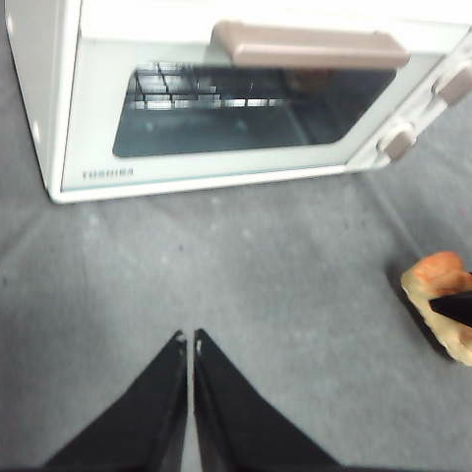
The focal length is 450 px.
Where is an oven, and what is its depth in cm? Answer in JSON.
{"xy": [94, 118], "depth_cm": 28.3}
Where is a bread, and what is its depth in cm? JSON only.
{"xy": [435, 274], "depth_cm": 40.4}
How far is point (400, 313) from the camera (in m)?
0.433
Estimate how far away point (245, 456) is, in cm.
6.7
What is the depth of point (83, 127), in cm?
28.6
